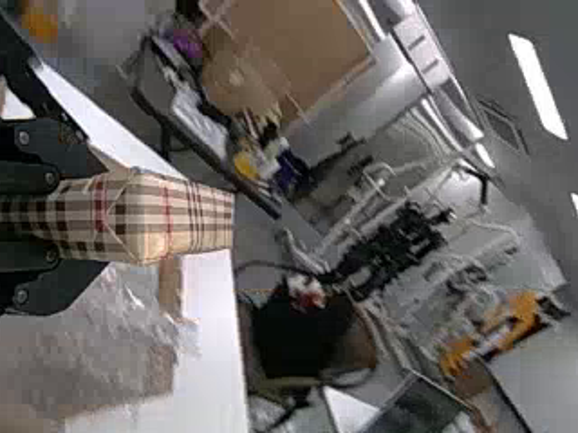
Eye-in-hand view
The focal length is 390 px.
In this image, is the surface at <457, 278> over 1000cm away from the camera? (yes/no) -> no
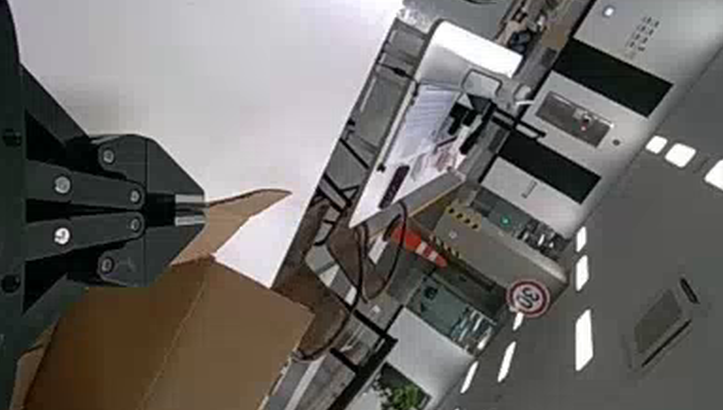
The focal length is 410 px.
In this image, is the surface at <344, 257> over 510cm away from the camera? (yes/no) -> no
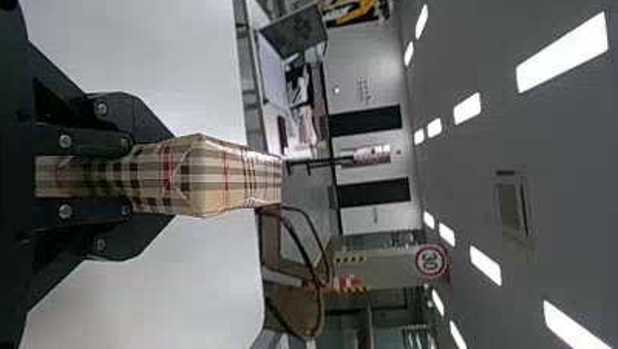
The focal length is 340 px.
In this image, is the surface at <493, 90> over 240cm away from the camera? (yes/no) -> yes
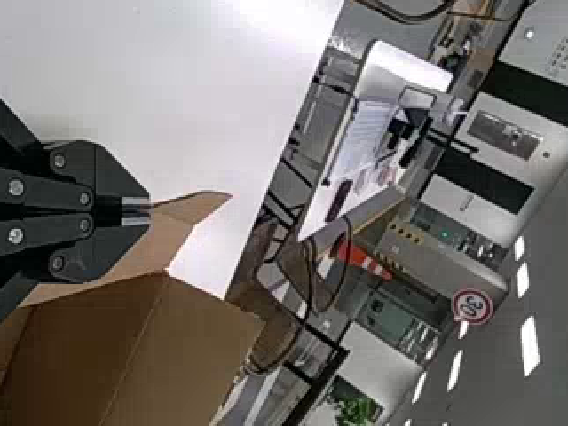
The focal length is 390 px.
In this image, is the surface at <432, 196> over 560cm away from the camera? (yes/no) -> yes
